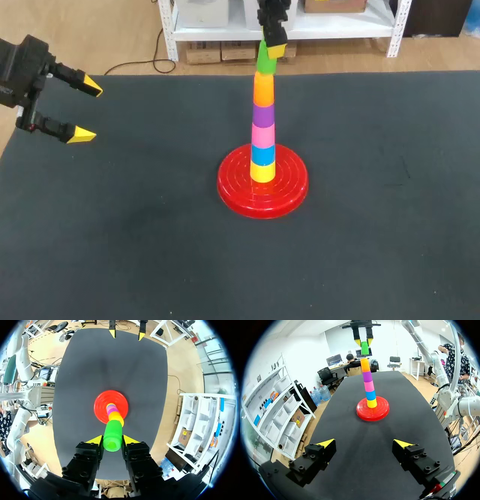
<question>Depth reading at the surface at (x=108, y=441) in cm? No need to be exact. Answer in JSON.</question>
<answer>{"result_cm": 9}</answer>
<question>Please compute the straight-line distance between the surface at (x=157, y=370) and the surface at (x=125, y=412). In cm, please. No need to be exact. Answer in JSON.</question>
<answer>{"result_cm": 32}</answer>
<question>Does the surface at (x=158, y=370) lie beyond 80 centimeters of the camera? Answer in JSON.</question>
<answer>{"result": false}</answer>
